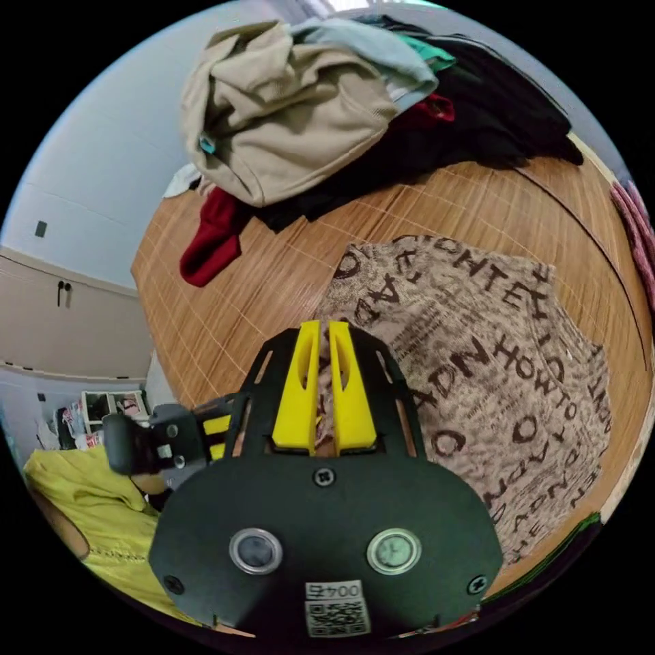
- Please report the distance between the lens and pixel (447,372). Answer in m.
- approx. 0.175 m
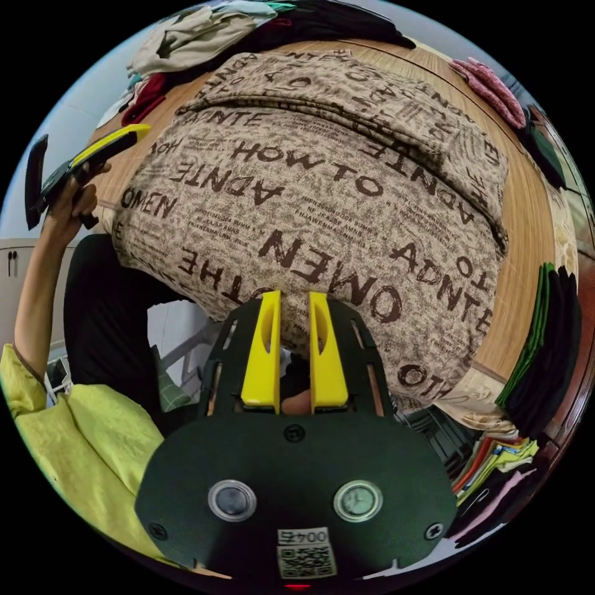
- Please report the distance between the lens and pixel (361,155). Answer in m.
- approx. 0.163 m
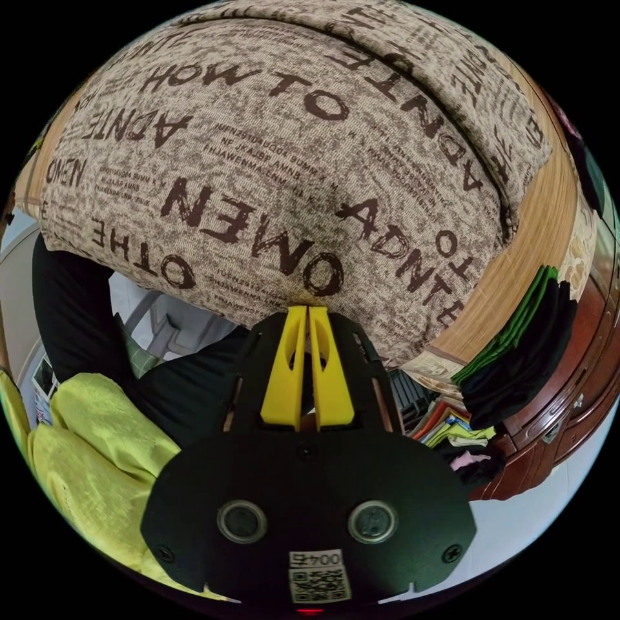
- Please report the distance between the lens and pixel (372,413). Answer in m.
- approx. 0.059 m
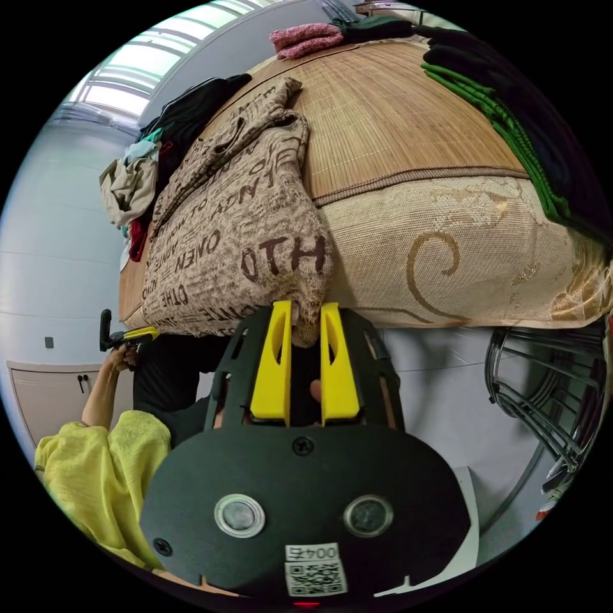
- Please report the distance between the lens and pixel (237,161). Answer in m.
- approx. 0.243 m
